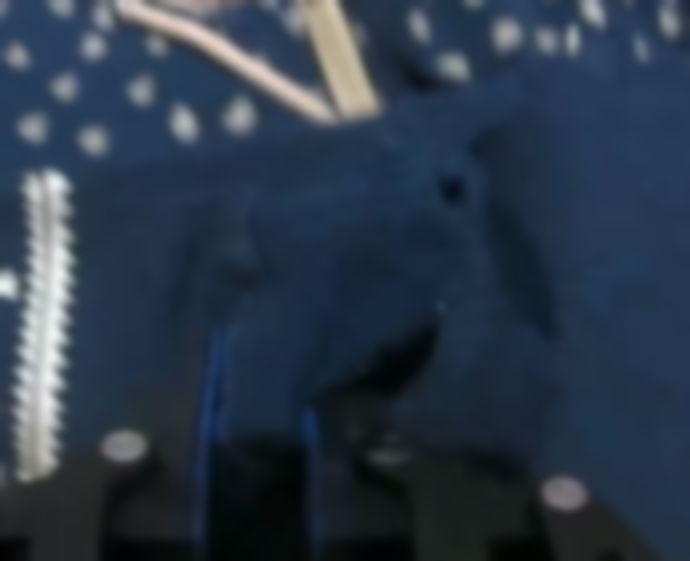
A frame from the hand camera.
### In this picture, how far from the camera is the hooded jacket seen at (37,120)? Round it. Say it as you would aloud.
Sixteen centimetres

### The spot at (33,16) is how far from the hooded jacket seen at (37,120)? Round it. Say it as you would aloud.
Six centimetres

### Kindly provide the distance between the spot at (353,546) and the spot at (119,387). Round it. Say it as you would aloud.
Nine centimetres

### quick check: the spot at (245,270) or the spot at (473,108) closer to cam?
The spot at (245,270)

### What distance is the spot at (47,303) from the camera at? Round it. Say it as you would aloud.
Fourteen centimetres

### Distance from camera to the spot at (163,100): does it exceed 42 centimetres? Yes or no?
No

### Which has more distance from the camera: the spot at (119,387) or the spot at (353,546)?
The spot at (119,387)

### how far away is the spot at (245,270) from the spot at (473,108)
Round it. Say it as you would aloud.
Eight centimetres

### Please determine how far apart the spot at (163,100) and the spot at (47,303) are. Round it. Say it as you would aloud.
Eight centimetres

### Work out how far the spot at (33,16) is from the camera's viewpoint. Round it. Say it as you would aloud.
Eighteen centimetres

